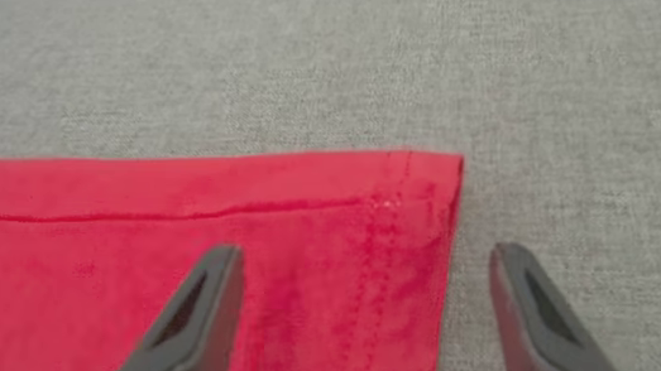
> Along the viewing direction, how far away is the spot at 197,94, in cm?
19.0
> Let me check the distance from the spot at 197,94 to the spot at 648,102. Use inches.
4.9
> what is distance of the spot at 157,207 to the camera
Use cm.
16.8
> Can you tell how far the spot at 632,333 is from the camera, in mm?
110
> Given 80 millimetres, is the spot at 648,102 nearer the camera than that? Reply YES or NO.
NO
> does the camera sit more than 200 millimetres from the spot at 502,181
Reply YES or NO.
NO
